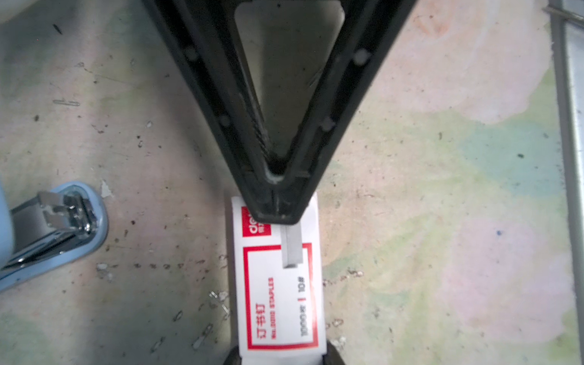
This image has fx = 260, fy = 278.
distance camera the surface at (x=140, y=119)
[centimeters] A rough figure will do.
11 centimeters
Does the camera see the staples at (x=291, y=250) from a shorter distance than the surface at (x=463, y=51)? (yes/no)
Yes
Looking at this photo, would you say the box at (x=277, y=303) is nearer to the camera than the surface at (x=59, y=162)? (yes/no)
Yes
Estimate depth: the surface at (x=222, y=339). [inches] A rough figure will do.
4 inches
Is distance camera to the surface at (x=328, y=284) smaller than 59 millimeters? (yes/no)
No
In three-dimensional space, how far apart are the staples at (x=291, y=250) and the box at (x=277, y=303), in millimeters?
17 millimeters
